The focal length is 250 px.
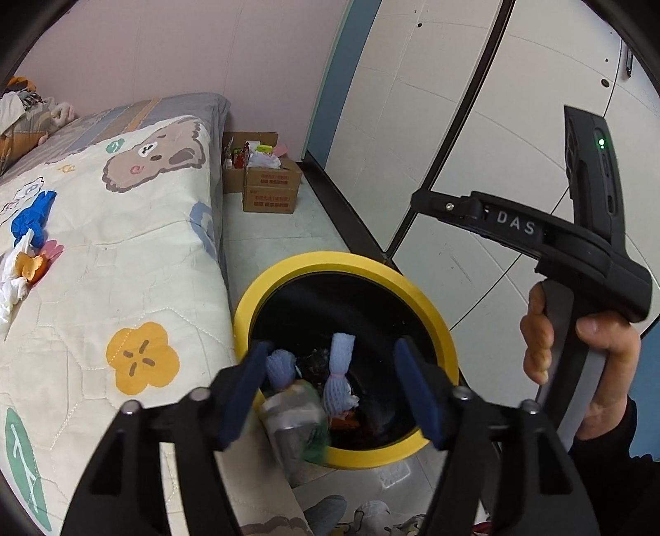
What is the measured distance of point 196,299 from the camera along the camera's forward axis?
0.632 ft

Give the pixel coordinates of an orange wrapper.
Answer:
(29, 266)

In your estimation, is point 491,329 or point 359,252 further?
point 359,252

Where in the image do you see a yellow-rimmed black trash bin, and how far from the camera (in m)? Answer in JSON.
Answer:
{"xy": [355, 264], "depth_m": 0.358}

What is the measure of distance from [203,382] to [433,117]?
90.5cm

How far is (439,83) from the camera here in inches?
23.19

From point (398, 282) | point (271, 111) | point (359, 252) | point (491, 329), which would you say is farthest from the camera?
point (271, 111)

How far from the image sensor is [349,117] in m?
1.097

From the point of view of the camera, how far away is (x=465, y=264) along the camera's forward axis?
67.5 centimetres

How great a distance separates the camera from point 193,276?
20.5 cm

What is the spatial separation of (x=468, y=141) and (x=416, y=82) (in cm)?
34.1

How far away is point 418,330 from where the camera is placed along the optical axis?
34.9 centimetres

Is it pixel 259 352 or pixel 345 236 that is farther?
pixel 345 236

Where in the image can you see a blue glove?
[33,219]

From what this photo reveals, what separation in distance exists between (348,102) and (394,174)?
0.574 meters

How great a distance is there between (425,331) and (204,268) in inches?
11.52

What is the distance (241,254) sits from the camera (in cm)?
105.8

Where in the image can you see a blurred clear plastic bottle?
(295, 425)

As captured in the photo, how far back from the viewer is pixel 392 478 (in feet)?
1.931

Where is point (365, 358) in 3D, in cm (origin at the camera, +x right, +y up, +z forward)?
(6.3, -14.0, 43.8)

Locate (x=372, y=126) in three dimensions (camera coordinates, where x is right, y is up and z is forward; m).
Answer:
(0.183, 0.671, 0.952)
